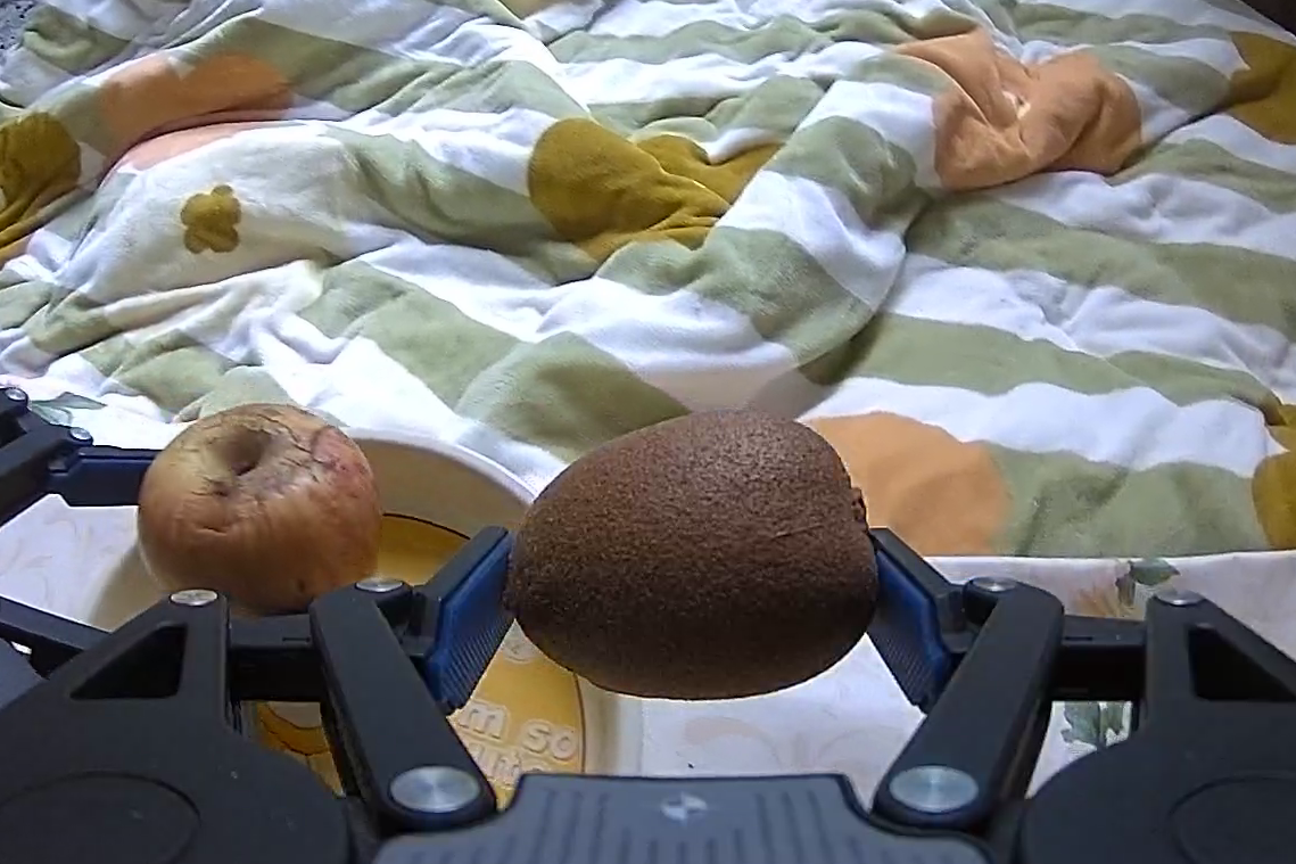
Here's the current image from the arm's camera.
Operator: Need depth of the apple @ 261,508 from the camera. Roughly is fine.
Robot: Approximately 17 cm
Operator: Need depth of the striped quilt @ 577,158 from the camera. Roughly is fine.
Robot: Approximately 61 cm
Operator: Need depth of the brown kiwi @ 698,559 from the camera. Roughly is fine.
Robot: Approximately 11 cm
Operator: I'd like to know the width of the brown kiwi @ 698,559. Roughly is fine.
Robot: Approximately 5 cm
